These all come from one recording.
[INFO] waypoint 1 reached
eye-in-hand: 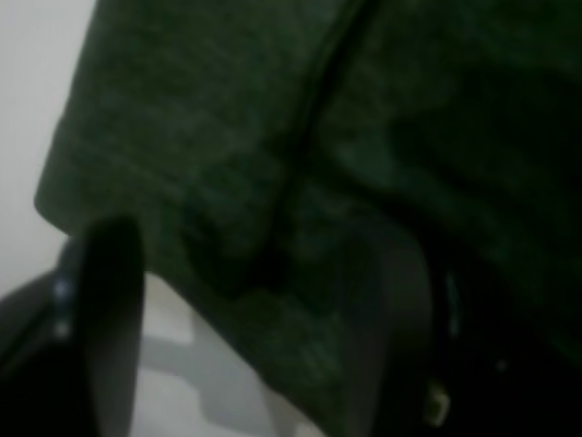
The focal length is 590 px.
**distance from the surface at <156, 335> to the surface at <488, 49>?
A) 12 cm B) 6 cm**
A

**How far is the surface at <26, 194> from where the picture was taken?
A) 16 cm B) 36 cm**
A

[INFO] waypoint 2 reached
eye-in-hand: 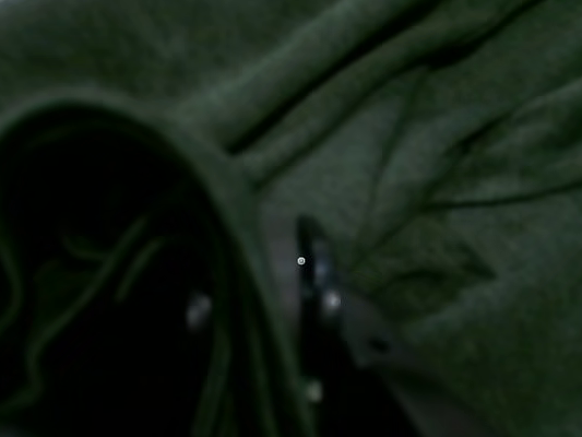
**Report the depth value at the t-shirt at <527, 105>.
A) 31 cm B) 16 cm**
B

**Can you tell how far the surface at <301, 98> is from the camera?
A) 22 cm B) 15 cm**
B

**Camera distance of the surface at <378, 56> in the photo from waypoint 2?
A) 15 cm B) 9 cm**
A

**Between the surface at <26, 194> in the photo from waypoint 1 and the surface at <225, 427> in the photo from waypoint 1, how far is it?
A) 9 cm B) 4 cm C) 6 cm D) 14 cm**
A

